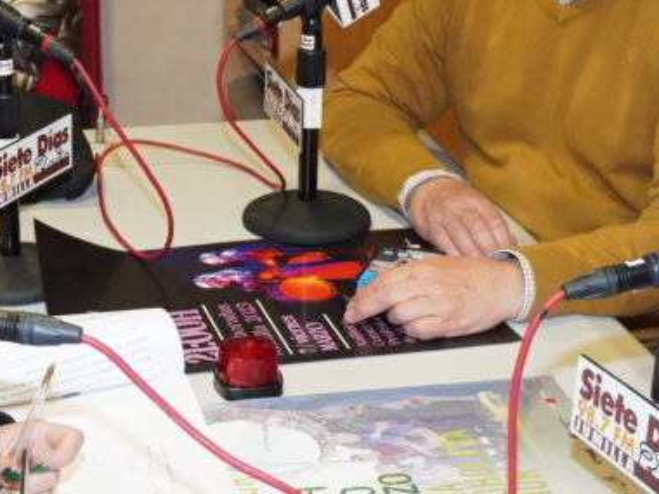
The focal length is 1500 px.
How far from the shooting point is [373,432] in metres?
1.42

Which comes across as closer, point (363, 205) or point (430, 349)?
point (430, 349)

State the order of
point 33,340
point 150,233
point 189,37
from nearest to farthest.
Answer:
point 33,340, point 150,233, point 189,37

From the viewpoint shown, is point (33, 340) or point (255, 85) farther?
point (255, 85)

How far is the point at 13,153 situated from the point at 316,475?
501 mm

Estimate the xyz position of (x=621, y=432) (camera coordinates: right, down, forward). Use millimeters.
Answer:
(214, 136, 1147)

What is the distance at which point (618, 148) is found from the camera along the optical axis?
206cm

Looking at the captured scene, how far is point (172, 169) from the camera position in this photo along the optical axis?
2.14 m

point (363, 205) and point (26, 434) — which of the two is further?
point (363, 205)

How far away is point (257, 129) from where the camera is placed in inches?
92.0

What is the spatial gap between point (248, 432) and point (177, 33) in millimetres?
3175

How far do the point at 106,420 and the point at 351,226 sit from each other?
1.84ft

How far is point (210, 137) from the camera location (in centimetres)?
227

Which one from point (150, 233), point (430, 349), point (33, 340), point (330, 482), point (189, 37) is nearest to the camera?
point (33, 340)

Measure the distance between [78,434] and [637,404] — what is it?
0.49 metres

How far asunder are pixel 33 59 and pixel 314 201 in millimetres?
461

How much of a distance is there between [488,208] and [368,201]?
215 millimetres

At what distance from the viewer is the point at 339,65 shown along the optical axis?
365 centimetres

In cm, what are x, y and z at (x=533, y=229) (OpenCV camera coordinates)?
(28, -3, 212)

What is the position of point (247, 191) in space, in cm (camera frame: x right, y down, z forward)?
(-11, -8, 205)

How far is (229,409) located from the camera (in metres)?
1.44

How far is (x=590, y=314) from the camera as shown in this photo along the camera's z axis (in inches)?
67.4

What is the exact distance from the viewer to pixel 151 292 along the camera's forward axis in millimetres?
1698
